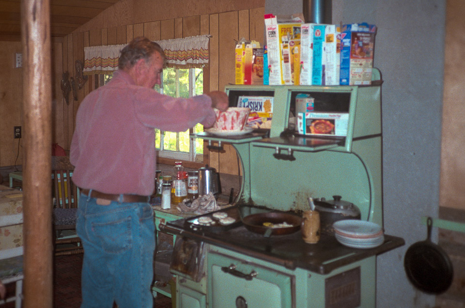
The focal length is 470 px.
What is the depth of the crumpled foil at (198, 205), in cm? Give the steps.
Opposite edges: (178, 210), (216, 200)
Real span ~ 22.3 cm
Apparent span = sqrt((216 - 178)**2 + (210 - 200)**2) = 39 px
Distance = focal length * real span / apparent span = 470 * 22.3 / 39 = 268.7 cm
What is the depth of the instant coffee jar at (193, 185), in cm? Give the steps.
Opposite edges: (192, 170), (192, 199)
Real span ~ 18.2 cm
Apparent span = 199 - 170 = 29 px
Distance = focal length * real span / apparent span = 470 * 18.2 / 29 = 295.0 cm
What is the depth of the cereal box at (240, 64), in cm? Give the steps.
Opposite edges: (240, 41), (239, 84)
Real span ~ 22.4 cm
Apparent span = sqrt((240 - 239)**2 + (84 - 41)**2) = 43 px
Distance = focal length * real span / apparent span = 470 * 22.4 / 43 = 244.8 cm
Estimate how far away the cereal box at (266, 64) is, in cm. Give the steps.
Opposite edges: (266, 45), (266, 84)
Real span ~ 19.7 cm
Apparent span = 84 - 45 = 39 px
Distance = focal length * real span / apparent span = 470 * 19.7 / 39 = 237.4 cm
